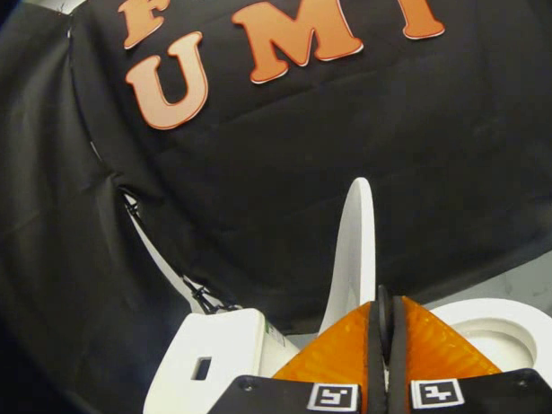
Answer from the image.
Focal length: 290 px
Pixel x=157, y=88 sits 1004 mm from the camera.
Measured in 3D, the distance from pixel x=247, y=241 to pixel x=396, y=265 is 662 mm.
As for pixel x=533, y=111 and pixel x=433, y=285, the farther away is pixel x=433, y=285.
